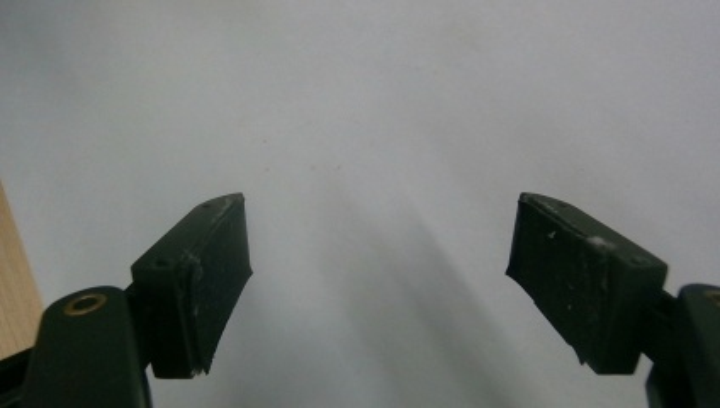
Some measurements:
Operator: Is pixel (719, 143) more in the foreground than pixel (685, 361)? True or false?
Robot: False
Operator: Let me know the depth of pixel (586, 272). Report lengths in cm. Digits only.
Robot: 7.5
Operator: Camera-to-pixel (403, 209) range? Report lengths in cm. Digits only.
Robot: 14.4
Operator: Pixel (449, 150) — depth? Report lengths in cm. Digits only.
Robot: 15.3
